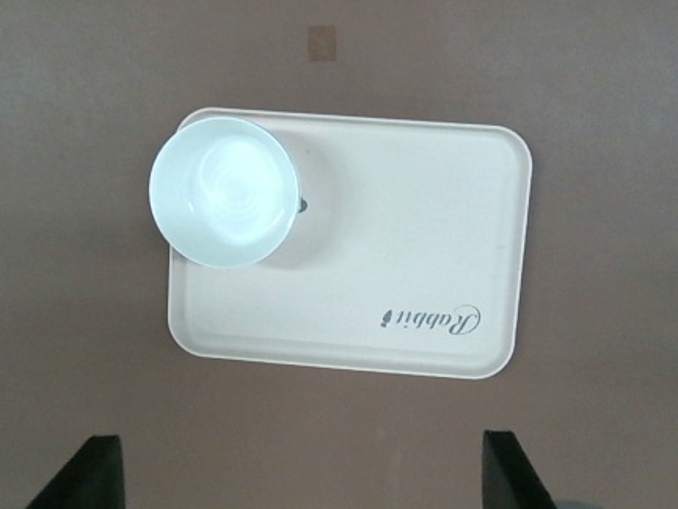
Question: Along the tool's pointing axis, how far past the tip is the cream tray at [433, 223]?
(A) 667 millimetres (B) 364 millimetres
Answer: B

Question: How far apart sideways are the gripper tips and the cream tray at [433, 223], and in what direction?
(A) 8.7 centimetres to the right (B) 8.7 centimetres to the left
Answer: A

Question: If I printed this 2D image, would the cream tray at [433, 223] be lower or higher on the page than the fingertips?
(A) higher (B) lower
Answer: A

